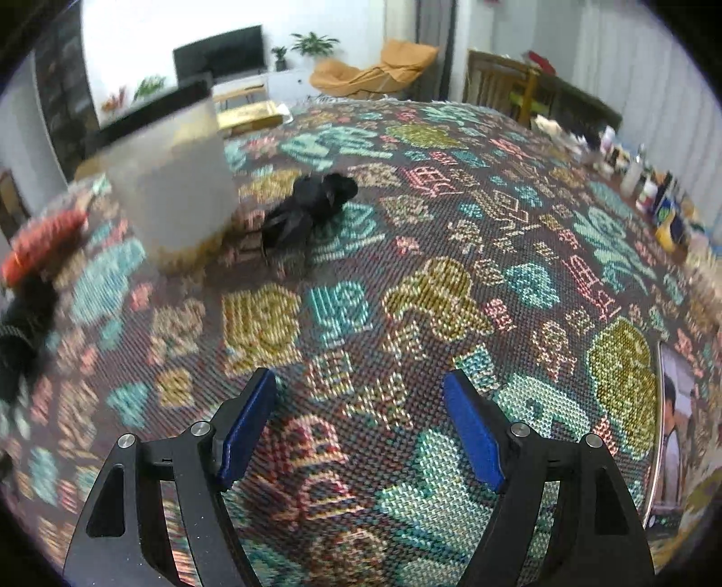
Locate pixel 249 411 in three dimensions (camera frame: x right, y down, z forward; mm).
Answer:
(-37, 38, 85)

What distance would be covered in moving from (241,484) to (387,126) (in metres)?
0.420

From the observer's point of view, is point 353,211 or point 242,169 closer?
point 353,211

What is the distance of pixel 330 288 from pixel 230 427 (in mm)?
101

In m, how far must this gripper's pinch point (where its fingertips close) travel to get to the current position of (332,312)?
0.039

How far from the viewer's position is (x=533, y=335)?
0.463ft

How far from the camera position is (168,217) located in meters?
0.136

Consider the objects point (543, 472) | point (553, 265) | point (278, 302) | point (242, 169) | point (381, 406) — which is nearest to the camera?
point (543, 472)

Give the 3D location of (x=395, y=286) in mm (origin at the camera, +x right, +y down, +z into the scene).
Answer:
(22, -7, 158)

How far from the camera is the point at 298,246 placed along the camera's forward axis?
182 millimetres

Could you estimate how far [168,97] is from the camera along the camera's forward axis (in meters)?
0.089

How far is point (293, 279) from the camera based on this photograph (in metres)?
0.164

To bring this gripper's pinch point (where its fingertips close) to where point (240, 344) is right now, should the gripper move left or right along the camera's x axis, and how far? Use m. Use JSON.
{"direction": "left", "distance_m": 0.063}

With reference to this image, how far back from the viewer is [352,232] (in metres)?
0.190

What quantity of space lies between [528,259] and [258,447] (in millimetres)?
211

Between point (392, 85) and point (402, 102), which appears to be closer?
point (402, 102)

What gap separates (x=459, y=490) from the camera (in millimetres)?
92

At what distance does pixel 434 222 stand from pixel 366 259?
6.7 cm

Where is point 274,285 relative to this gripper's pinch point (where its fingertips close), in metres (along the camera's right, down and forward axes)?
(-0.050, -0.045, 0.032)

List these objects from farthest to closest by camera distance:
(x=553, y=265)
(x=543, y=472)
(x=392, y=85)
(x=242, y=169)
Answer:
(x=392, y=85), (x=242, y=169), (x=553, y=265), (x=543, y=472)

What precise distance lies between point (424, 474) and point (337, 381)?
2.31 inches

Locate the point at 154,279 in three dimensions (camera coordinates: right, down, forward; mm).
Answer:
(-149, -15, 166)

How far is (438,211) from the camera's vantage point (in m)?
0.209

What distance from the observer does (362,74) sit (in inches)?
52.02

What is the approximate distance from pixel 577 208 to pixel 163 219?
0.390 metres

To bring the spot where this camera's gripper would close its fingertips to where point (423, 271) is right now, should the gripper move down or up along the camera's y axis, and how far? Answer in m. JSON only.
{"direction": "up", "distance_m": 0.053}

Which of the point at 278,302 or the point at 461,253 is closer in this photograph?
the point at 278,302
